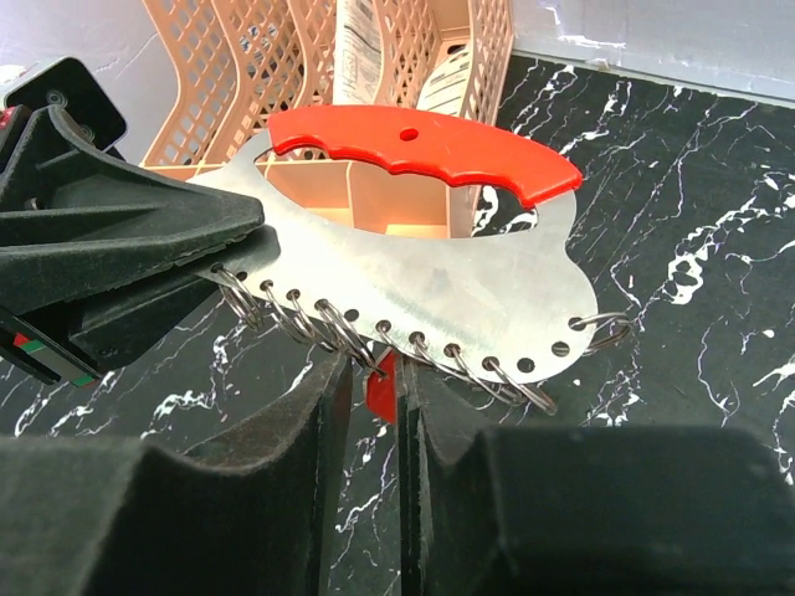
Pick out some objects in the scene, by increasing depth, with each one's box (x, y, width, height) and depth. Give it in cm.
metal key ring: [445, 344, 74, 63], 13.7 cm
metal key ring: [316, 299, 72, 80], 14.4 cm

